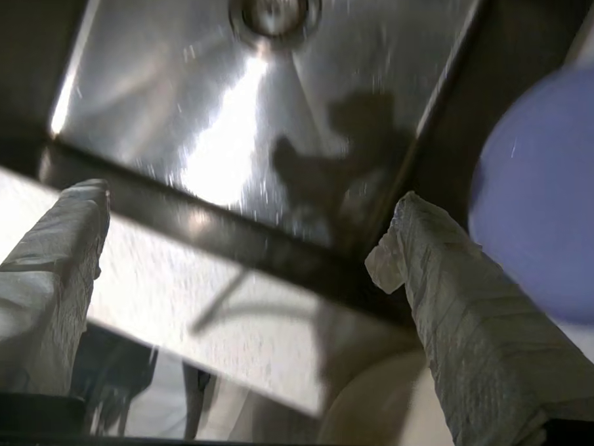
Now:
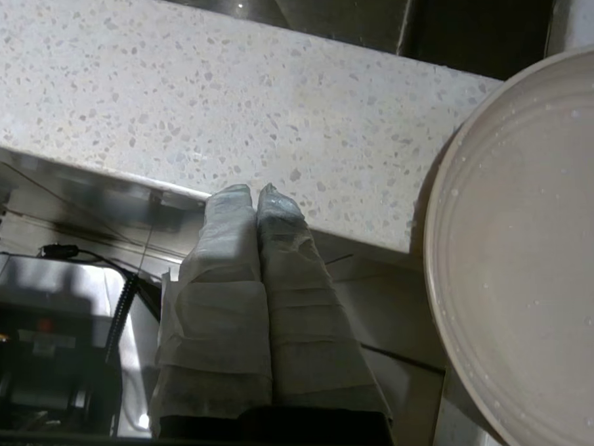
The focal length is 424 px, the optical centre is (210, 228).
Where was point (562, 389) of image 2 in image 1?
out of view
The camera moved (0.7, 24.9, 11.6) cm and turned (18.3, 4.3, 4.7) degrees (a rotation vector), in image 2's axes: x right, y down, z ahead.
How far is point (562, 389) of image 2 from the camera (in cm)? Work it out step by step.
In image 1: out of view, so can't triangulate
Depth ≈ 18.5 cm
